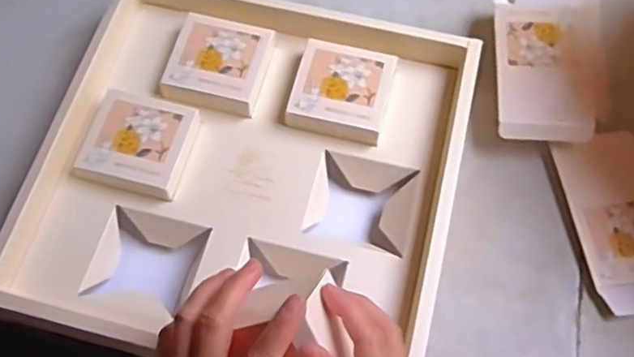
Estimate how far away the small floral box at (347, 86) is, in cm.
55.8
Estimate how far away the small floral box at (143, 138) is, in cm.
53.5
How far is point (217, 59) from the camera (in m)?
0.555
